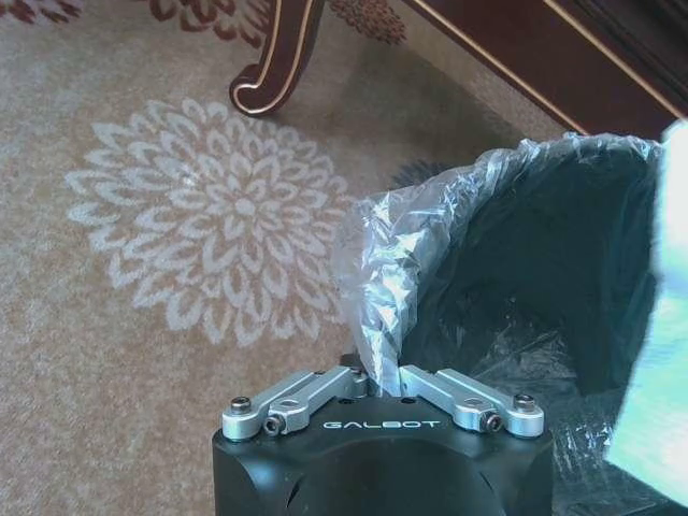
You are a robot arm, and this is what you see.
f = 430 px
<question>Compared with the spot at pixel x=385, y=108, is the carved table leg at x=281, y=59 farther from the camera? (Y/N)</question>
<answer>N</answer>
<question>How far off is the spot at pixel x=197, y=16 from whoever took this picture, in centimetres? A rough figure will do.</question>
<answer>approx. 81 cm</answer>
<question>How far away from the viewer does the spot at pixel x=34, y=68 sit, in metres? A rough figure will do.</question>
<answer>approx. 0.58 m</answer>
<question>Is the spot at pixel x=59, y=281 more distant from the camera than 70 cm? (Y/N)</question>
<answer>N</answer>
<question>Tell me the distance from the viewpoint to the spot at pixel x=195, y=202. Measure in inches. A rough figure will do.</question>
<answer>approx. 24 in</answer>
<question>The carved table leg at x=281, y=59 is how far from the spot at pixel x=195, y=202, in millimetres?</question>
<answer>approx. 264 mm</answer>
